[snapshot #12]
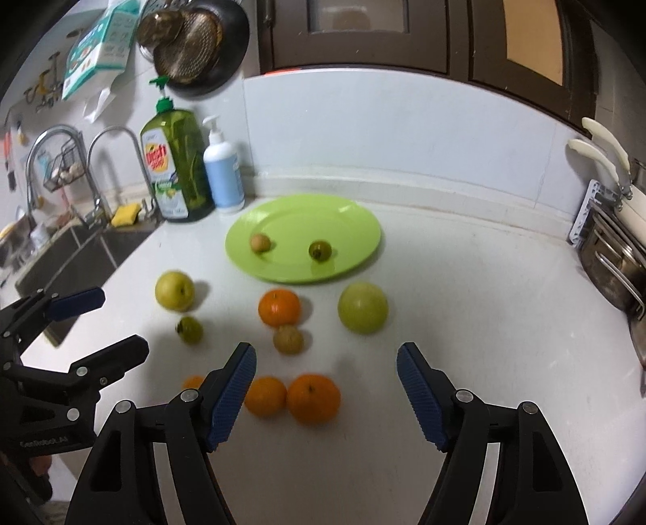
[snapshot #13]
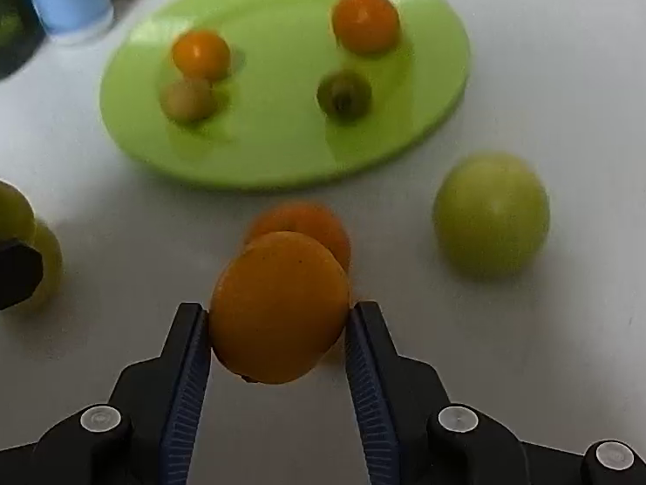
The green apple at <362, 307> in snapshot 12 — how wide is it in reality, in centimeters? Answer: 4.7 cm
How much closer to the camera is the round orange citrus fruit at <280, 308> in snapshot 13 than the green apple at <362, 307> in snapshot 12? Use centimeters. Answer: 10.7 cm
